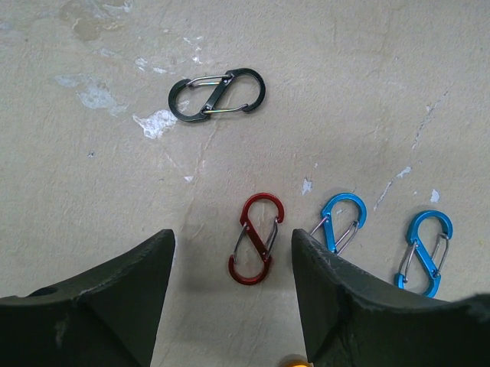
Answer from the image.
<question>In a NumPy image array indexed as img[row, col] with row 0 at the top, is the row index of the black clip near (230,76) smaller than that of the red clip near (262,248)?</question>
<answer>Yes.</answer>
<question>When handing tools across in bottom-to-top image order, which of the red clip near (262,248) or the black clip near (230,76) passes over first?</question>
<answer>The red clip.</answer>
